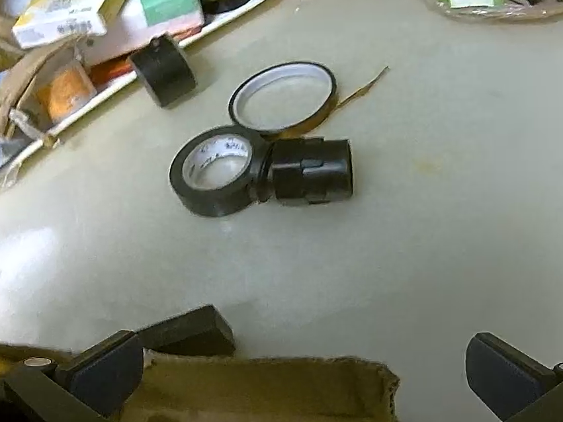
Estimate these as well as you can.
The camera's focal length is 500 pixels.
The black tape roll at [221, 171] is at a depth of 36.3 cm.
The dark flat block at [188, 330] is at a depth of 25.3 cm.
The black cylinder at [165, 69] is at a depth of 39.3 cm.
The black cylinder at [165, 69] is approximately 4.2 cm in width.
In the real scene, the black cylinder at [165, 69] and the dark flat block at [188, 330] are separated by 23.8 cm, point to point.
